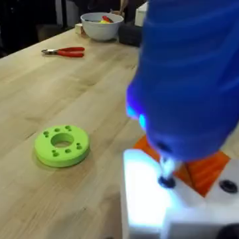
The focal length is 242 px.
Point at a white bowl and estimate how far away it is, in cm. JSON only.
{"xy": [101, 25], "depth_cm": 80.1}
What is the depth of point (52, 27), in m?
2.29
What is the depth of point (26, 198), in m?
0.33
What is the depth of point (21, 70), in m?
0.65
